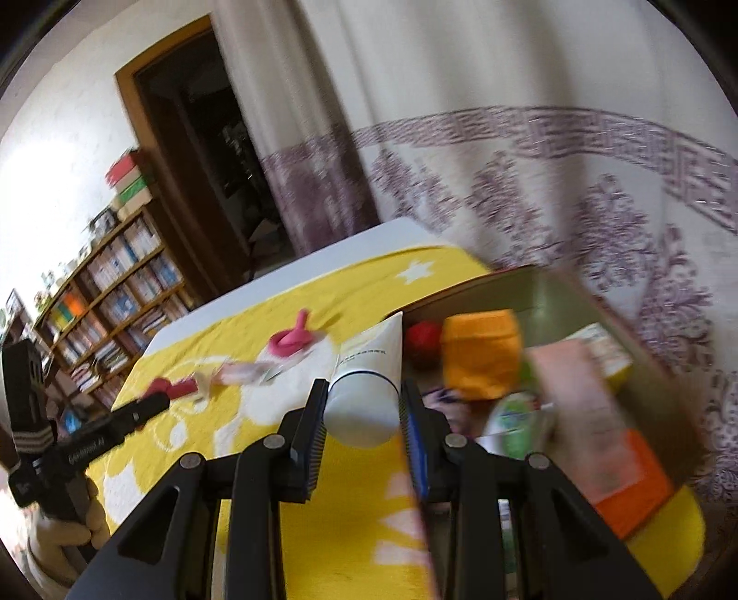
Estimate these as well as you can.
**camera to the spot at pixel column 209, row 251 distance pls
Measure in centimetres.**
Approximately 154.8 centimetres.

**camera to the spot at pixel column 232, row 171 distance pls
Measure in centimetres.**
Approximately 308.7 centimetres.

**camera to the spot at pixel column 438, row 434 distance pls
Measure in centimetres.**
Approximately 8.2 centimetres.

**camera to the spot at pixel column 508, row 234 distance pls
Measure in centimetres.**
Approximately 40.2 centimetres.

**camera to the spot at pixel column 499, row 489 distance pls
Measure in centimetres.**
Approximately 6.2 centimetres.

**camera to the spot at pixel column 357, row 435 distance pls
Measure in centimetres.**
Approximately 10.6 centimetres.

